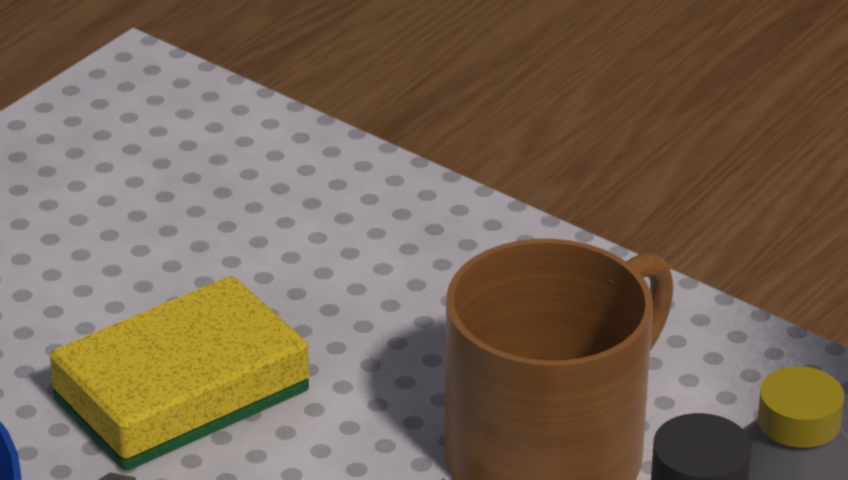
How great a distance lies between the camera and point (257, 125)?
4.729ft

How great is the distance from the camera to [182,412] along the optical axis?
4.056 feet

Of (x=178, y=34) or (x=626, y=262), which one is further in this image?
(x=178, y=34)

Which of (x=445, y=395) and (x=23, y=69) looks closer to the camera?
(x=445, y=395)

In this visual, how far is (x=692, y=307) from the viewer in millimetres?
1327

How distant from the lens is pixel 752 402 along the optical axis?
1274 mm

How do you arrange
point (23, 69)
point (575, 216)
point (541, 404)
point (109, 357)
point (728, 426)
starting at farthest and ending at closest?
point (23, 69), point (575, 216), point (109, 357), point (541, 404), point (728, 426)

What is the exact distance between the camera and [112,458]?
123.9cm

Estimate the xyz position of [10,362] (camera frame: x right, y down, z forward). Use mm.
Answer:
(-182, 54, 1293)

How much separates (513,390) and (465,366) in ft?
0.079

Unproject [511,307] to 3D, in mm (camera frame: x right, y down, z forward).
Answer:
(37, 29, 1247)

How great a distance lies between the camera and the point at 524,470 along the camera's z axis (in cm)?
119.9

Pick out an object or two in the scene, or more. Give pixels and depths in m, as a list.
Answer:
- mug (556, 398): 1.175 m

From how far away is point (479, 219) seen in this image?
1380mm

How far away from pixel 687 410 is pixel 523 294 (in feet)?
0.299

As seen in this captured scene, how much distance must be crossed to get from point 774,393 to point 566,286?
0.659ft

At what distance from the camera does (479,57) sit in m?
3.064

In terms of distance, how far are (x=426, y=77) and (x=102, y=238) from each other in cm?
168.2
